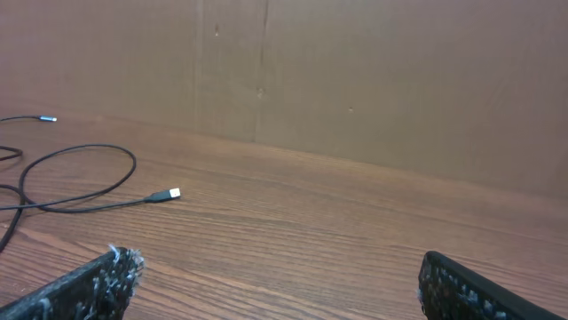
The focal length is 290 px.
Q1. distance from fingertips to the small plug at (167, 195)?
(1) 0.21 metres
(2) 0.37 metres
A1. 2

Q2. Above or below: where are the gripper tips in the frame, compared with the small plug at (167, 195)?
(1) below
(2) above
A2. 1

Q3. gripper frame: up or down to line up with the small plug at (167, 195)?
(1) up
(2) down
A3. 2

